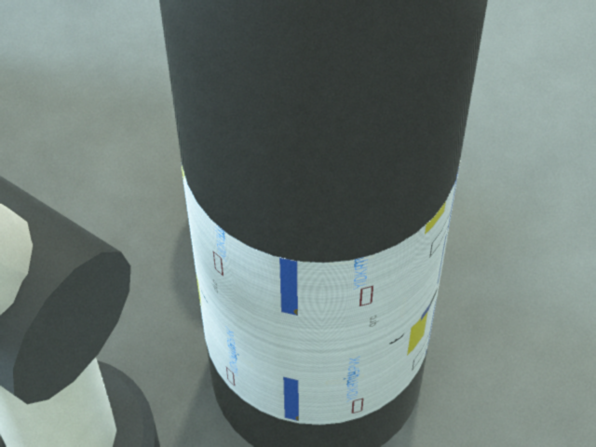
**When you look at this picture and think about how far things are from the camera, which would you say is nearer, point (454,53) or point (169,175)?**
point (454,53)

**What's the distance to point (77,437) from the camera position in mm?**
442

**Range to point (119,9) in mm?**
642

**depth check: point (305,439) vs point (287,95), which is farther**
point (305,439)

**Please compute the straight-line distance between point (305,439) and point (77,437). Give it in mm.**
91

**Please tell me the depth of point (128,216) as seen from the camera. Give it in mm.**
574

